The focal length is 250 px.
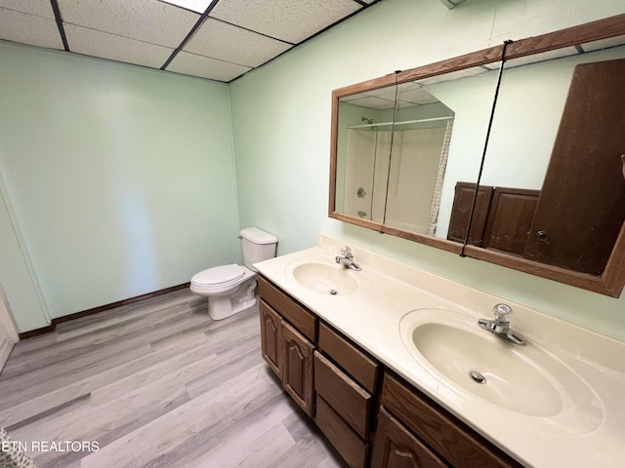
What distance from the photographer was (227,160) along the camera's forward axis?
8.84 ft

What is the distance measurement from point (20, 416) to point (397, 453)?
6.69 feet

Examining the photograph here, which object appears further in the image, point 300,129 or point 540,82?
point 300,129

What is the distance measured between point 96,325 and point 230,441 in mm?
1725

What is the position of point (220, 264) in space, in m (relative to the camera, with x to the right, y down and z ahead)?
(-1.10, 0.37, 2.95)

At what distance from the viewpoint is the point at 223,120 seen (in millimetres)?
2568

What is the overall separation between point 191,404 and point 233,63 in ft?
7.93

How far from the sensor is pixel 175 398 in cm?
154

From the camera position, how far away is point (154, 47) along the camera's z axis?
5.49 ft

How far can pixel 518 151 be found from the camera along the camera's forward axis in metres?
0.88

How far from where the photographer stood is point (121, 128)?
2.10 m

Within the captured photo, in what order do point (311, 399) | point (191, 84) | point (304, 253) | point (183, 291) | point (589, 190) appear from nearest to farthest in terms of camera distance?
point (589, 190), point (311, 399), point (304, 253), point (191, 84), point (183, 291)

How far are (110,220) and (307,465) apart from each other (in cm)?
238

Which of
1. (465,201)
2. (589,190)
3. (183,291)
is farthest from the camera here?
(183,291)

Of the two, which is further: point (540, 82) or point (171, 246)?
point (171, 246)

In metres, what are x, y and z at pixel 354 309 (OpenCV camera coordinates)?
(0.18, 0.33, 1.07)

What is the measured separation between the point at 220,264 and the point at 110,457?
1876mm

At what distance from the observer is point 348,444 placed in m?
1.07

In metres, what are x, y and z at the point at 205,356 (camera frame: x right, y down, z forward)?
(-0.81, 0.92, 1.87)

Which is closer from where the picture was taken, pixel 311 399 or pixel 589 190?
pixel 589 190

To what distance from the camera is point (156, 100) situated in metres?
2.20

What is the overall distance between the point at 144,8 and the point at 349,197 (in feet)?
4.67

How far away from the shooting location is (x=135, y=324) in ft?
7.22
